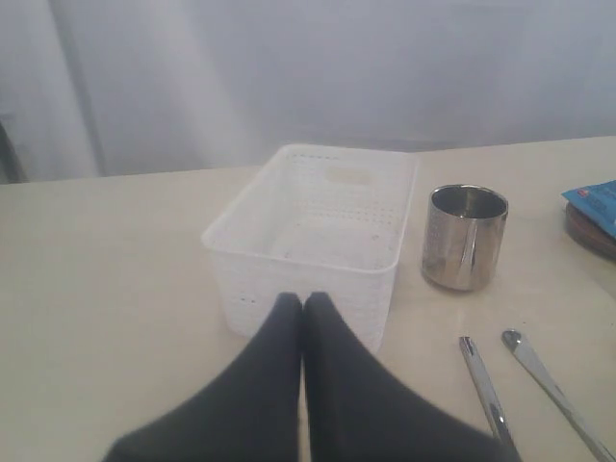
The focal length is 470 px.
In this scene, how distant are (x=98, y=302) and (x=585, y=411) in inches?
15.35

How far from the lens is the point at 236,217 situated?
406 mm

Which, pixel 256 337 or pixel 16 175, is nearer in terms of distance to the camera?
pixel 256 337

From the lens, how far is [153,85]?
33.93 inches

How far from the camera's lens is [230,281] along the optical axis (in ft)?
1.148

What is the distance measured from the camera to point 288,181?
0.535m

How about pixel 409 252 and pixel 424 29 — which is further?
pixel 424 29

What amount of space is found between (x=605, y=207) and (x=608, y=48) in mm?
663

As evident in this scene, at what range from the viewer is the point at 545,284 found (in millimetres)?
427

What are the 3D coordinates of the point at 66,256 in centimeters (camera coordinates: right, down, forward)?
(-24.8, 4.8, 49.4)

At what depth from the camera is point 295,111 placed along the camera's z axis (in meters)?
0.964

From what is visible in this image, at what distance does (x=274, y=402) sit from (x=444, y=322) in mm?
349

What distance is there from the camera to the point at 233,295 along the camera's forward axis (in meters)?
0.358

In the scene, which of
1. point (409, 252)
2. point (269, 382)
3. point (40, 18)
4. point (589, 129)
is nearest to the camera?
point (269, 382)

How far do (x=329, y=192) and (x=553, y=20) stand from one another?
0.701 meters

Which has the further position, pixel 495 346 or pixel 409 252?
pixel 409 252

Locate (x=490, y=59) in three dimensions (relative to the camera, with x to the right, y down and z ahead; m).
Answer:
(0.372, -0.306, 0.968)

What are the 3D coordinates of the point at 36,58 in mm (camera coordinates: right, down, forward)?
(-454, -255, 803)

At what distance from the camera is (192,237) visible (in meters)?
0.520

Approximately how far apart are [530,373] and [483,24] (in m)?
0.775

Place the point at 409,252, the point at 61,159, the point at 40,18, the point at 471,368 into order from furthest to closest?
the point at 61,159, the point at 40,18, the point at 409,252, the point at 471,368

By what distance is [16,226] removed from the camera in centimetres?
54.8

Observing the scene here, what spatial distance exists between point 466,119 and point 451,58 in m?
0.144
